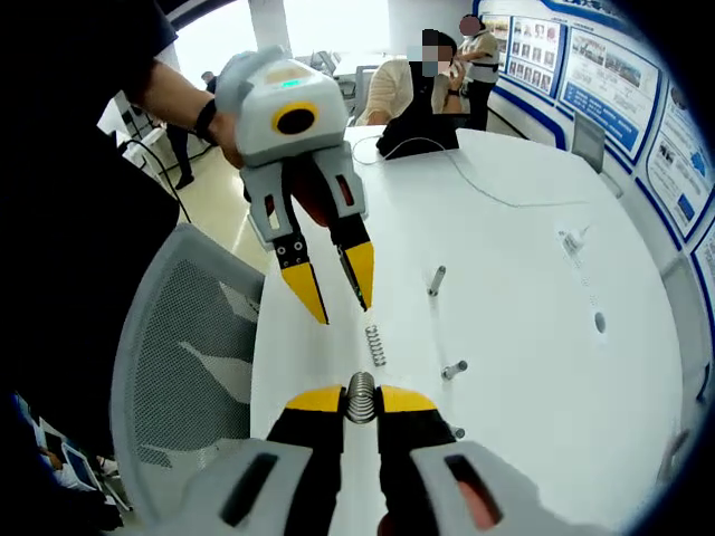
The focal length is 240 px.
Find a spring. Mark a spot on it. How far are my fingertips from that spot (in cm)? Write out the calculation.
Where the fingertips would meet: at (369, 384), depth ≈ 12.5 cm
Spring: at (375, 348), depth ≈ 27.7 cm
Forward = object depth − fingertip depth = 27.7 − 12.5 = 15.2 cm
Right of the fingertips ≈ 1.3 cm
Down from the fingertips ≈ 2.6 cm
Straight-line distance = √(forward² + right² + down²) = √(15.2² + 1.3² + 2.6²) = 15.5 cm
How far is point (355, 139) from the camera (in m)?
0.58
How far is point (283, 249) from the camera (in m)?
0.15
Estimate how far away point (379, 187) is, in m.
0.45
